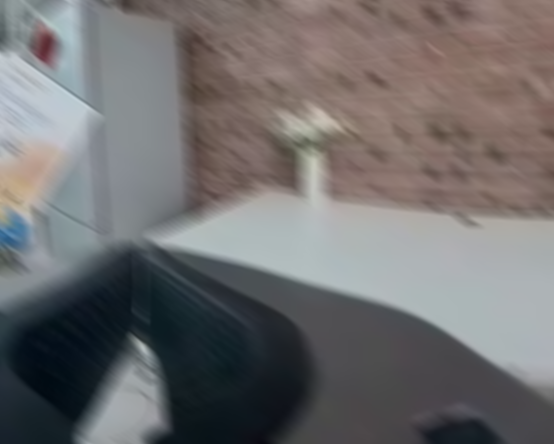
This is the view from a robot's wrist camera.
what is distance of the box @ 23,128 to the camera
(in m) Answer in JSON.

{"answer_m": 0.154}

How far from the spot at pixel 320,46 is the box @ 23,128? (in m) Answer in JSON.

{"answer_m": 1.045}

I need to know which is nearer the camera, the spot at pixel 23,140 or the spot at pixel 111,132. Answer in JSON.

{"answer": "spot at pixel 23,140"}

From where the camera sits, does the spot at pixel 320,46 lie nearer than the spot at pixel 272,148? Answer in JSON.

{"answer": true}

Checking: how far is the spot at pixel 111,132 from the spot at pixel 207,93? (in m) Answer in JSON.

{"answer_m": 0.509}

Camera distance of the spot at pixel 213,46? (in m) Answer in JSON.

{"answer_m": 1.129}

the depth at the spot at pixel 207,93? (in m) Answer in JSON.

{"answer_m": 1.230}

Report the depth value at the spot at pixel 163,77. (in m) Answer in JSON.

{"answer_m": 1.073}

